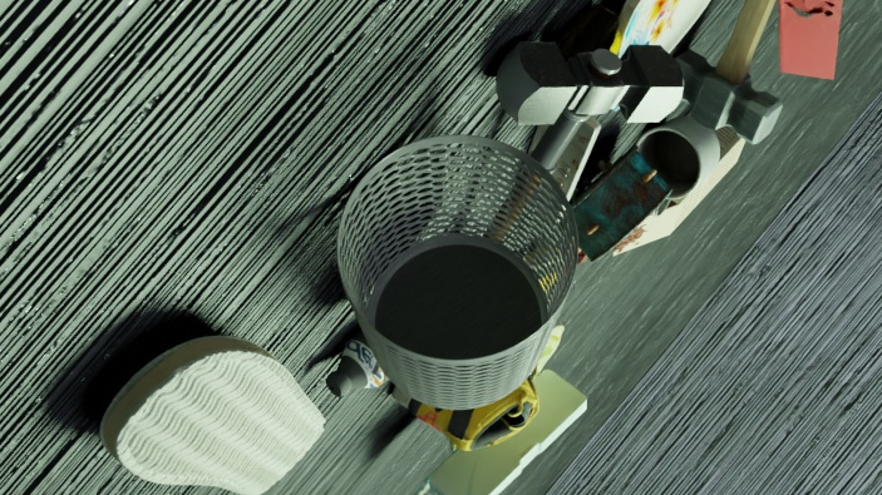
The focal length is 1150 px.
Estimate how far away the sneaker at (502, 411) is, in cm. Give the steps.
Edge pixels: (409, 409), (560, 331)
Physical size parallel to the image plane ~ 17.7 cm
Size in pixels = sqrt((560 - 409)**2 + (409 - 331)**2) = 170 px
Depth = focal length * physical size / size in pixels = 1150 * 17.7 / 170 = 119.7 cm
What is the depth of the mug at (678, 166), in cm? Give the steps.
Edge pixels: (659, 125), (701, 195)
Physical size parallel to the image plane ~ 9.3 cm
Size in pixels = sqrt((701 - 659)**2 + (195 - 125)**2) = 82 px
Depth = focal length * physical size / size in pixels = 1150 * 9.3 / 82 = 130.4 cm
